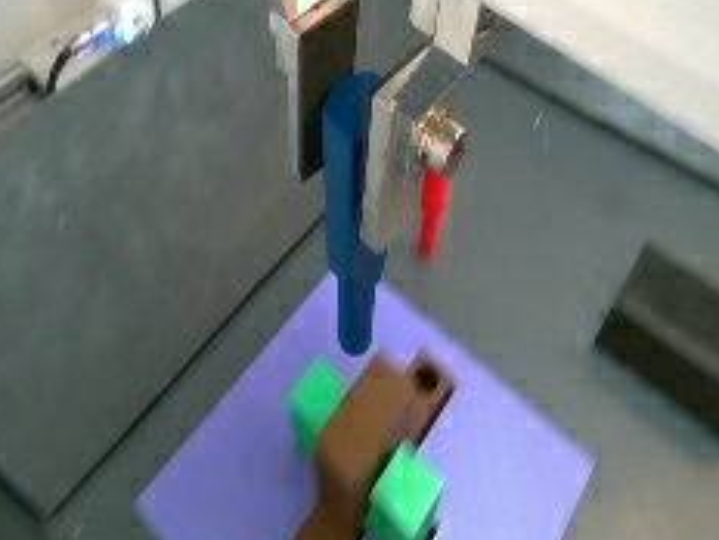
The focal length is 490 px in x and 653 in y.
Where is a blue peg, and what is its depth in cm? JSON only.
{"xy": [351, 209], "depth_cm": 15.3}
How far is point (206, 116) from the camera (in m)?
0.463
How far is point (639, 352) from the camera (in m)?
0.412
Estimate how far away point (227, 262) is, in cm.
47.2
